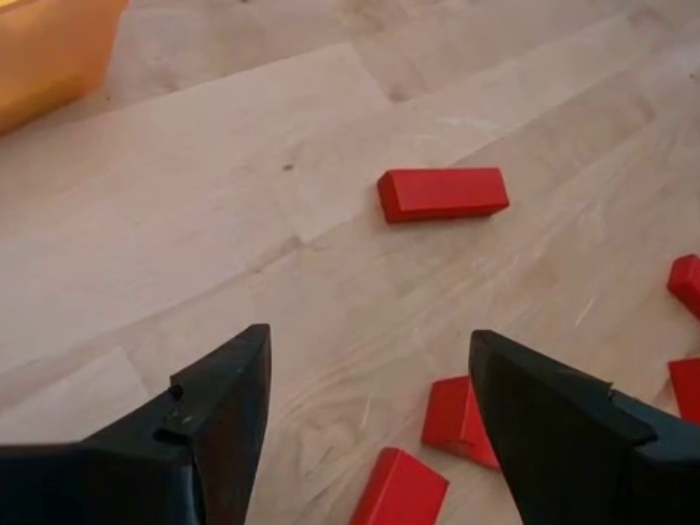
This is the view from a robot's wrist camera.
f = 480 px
Would a rightward sideways sweep of the gripper, in the camera's view, be the direction that could clip the small rectangular block seen at (x=452, y=431)? -> yes
Is the long red block seen at (x=699, y=374) more or less of a hazard to an arm working on the right side of the view than to one on the left? -> more
If a tool sweeps the long red block seen at (x=699, y=374) leftward in the camera image, does the long red block seen at (x=699, y=374) get closer to the small rectangular block seen at (x=452, y=431)? -> yes
